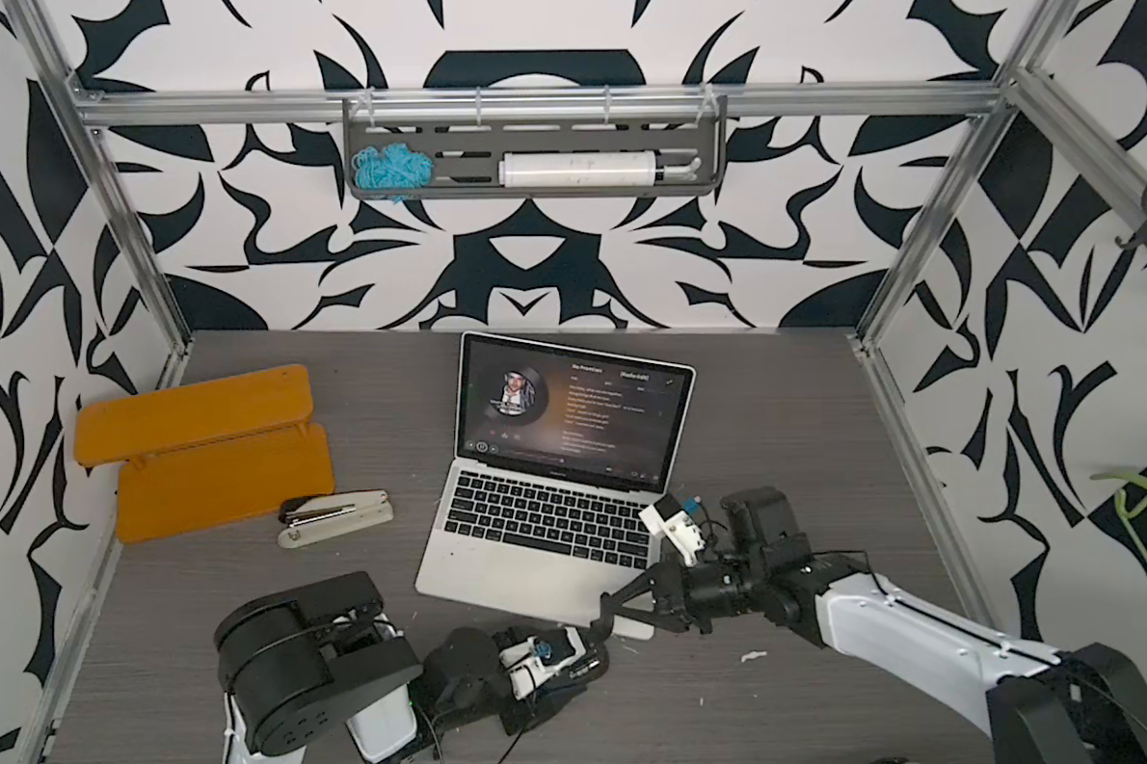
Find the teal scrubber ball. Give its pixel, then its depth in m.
(394, 169), 0.920 m
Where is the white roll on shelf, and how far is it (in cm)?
(519, 169), 90.7 cm
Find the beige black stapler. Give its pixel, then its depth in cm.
(306, 518), 97.8 cm
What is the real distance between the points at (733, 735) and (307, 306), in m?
0.880
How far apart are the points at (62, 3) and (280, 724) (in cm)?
86.7
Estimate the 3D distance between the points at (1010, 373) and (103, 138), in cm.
123.5
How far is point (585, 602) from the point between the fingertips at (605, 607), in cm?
10.5
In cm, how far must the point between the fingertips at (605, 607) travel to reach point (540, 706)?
12.9
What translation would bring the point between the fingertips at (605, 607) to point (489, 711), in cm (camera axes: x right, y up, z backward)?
-13.0, -10.0, 3.9
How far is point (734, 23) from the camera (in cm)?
88.1
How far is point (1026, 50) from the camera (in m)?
0.880
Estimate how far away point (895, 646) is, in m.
0.556
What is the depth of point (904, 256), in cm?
112.6
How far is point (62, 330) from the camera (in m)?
0.952
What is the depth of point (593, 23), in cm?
88.0
